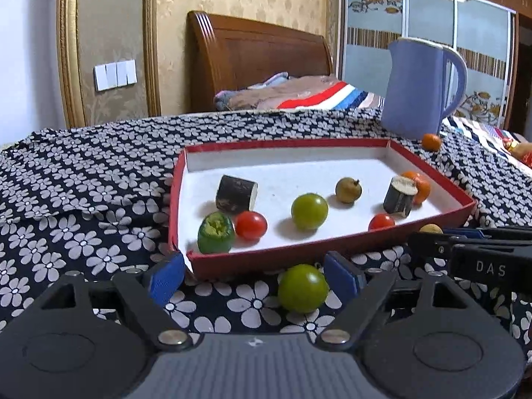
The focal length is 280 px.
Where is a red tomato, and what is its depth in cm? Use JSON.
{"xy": [250, 224], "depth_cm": 23.2}
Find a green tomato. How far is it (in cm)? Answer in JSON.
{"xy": [309, 209], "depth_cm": 24.4}
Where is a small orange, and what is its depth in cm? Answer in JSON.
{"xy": [431, 142], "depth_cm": 47.4}
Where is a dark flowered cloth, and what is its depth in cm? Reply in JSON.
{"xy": [81, 199], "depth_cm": 29.3}
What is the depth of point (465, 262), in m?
0.123
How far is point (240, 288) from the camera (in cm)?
19.5
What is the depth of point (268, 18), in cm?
163.1
